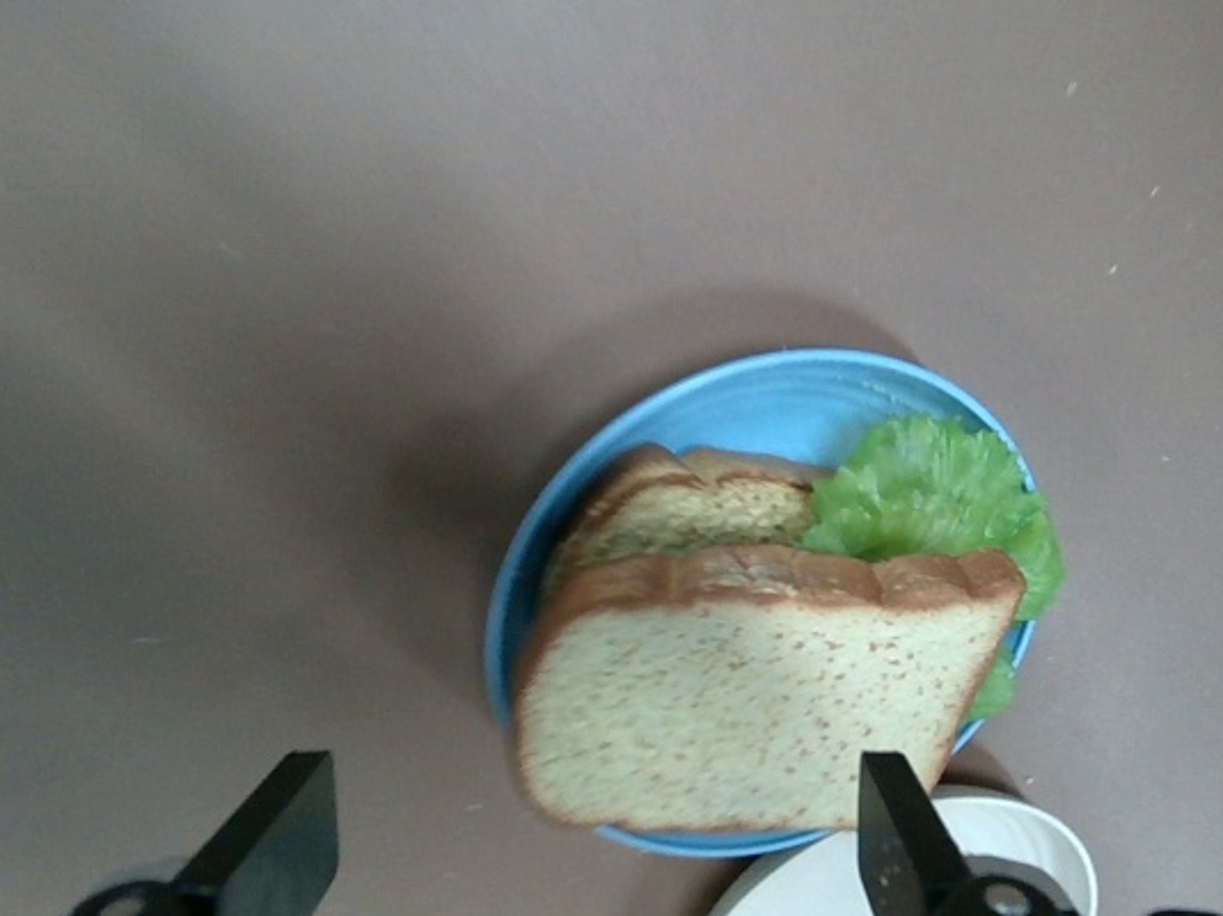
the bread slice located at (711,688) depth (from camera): 24.2 centimeters
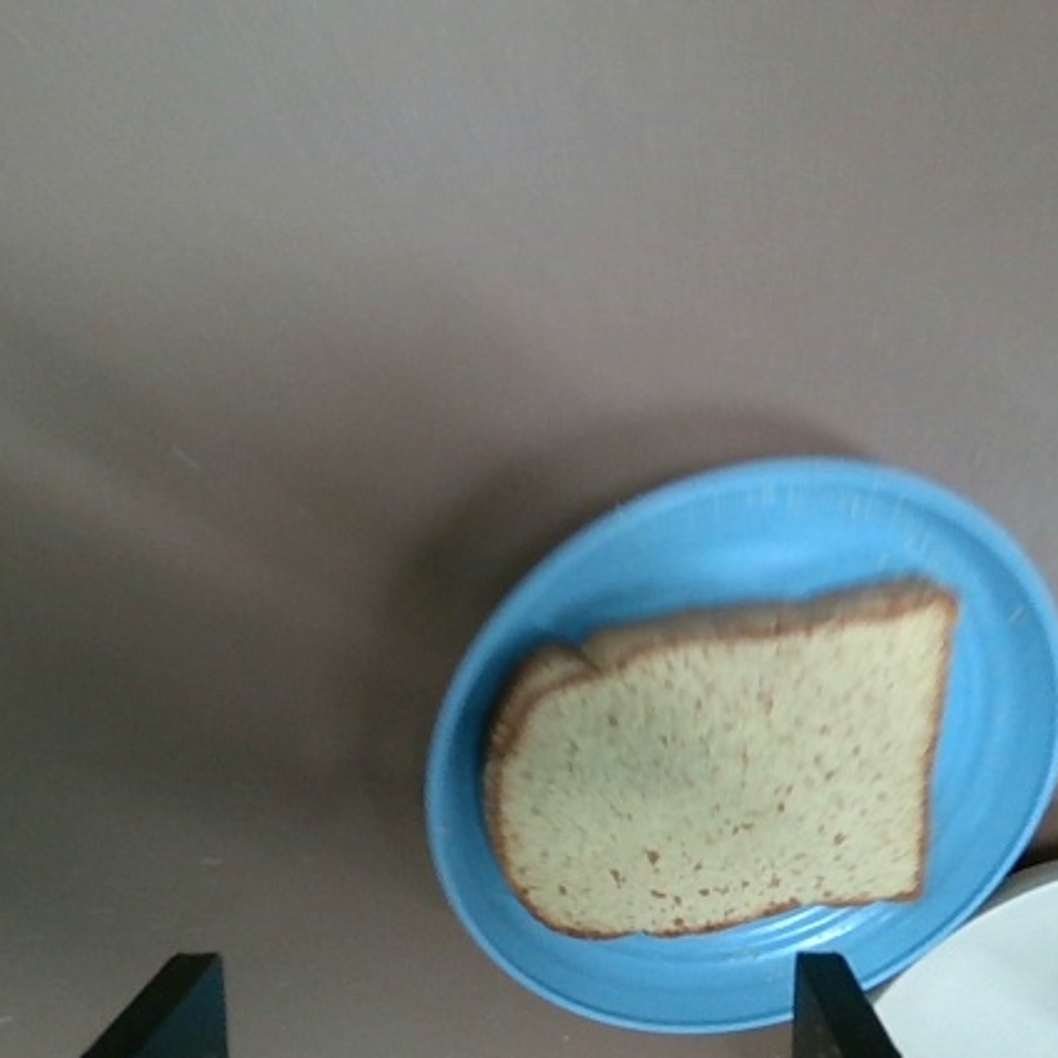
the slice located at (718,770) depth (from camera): 26.4 centimeters
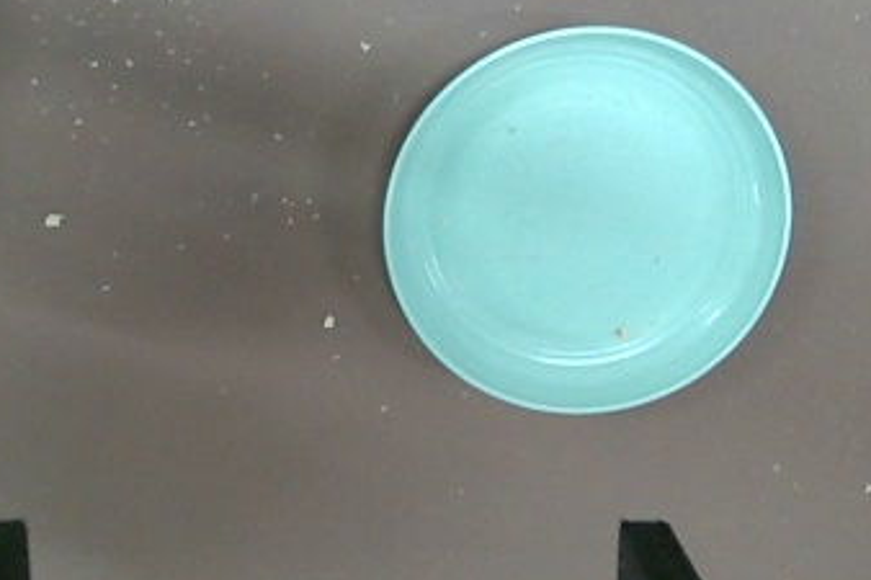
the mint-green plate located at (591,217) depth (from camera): 50.8 centimeters
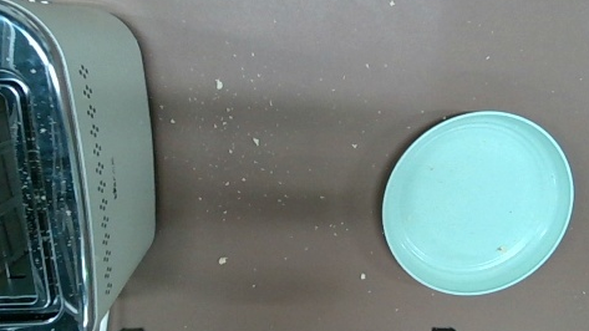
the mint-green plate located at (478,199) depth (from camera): 50.9 centimeters
